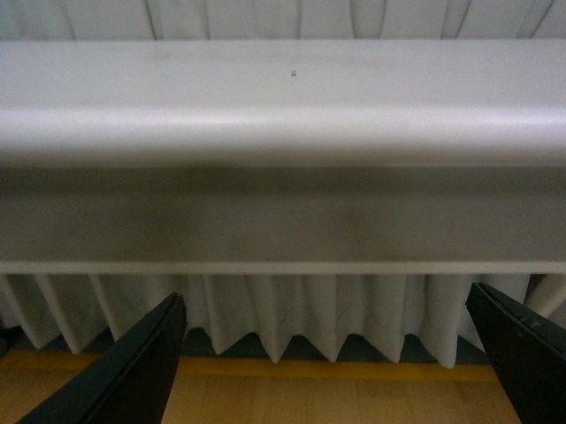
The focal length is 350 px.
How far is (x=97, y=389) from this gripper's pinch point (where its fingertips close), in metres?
0.056

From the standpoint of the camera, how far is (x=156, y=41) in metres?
0.511

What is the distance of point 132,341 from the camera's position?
0.259 feet

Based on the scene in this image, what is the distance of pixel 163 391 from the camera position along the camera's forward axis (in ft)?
0.282

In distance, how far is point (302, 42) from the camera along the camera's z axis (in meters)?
0.503

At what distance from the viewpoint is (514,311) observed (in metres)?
0.082

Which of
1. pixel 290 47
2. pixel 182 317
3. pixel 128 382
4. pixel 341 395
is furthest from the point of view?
pixel 341 395

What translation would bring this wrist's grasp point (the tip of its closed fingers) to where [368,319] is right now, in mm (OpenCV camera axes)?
(199, 229, 756)

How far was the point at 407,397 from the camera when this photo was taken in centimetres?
78.8

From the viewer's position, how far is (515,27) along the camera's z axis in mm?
502

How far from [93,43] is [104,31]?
26 mm

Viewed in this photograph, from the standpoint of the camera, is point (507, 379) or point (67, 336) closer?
point (507, 379)

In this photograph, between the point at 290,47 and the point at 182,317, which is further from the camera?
the point at 290,47

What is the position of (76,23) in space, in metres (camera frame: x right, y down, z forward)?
(-0.295, -0.276, 0.497)

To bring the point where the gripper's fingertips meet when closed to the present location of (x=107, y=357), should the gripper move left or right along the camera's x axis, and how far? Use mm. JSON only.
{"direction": "left", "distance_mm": 46}

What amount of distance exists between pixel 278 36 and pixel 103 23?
252mm

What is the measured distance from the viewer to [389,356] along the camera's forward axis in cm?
83.4

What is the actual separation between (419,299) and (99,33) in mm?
828

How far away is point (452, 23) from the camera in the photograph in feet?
1.604

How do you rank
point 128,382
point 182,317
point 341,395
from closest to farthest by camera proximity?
point 128,382, point 182,317, point 341,395

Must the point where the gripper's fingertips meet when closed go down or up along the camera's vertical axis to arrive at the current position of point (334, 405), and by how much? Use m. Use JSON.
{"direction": "down", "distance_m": 0.400}

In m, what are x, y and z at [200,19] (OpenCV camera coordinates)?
(-0.116, -0.276, 0.490)

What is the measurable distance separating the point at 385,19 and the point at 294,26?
0.425ft

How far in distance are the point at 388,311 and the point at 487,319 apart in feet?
2.578

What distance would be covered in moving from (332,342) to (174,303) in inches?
31.47

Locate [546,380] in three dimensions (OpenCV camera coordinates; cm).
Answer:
(5.4, 3.4, 7.1)

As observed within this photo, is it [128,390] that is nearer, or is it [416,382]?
[128,390]
